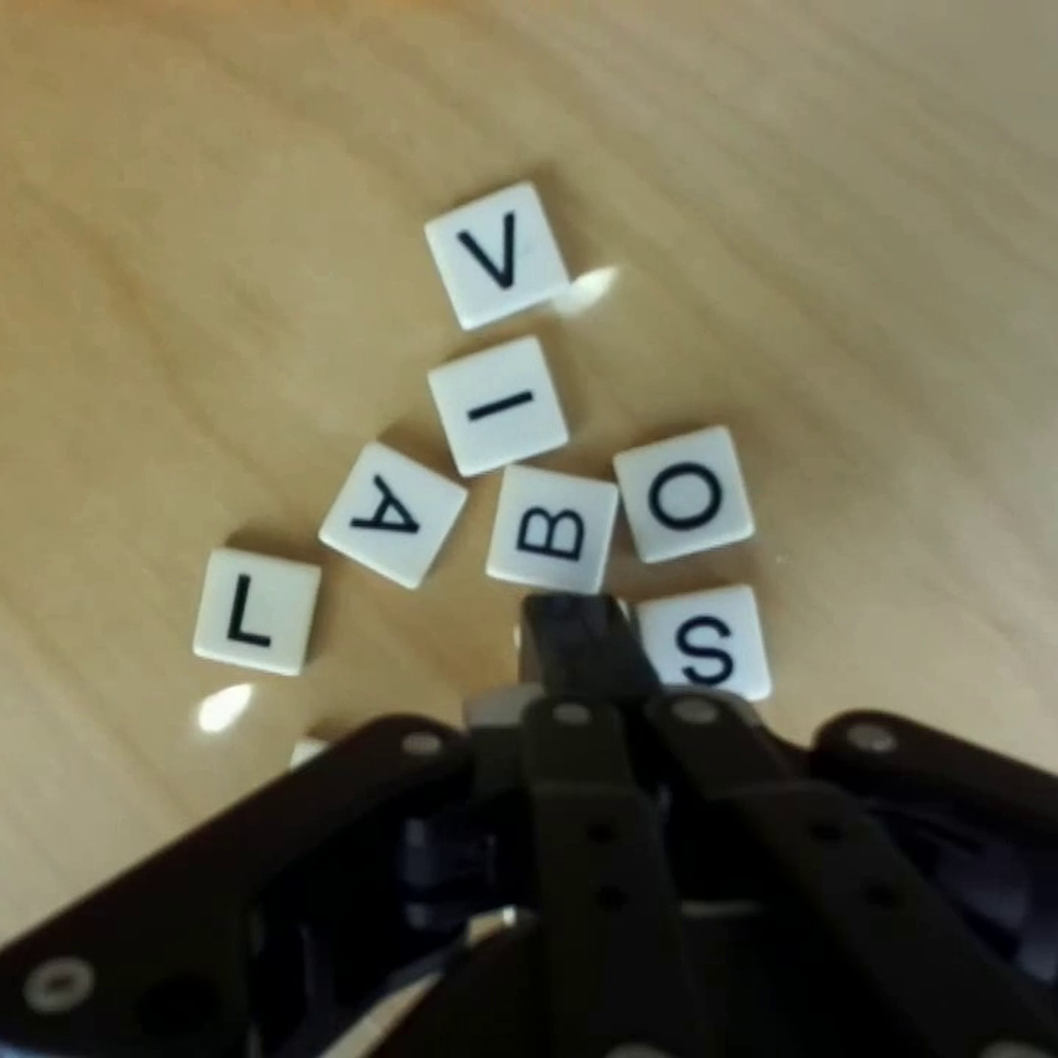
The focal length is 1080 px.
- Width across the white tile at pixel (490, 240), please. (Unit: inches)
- 0.7 in
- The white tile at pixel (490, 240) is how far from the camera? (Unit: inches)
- 6.8 in
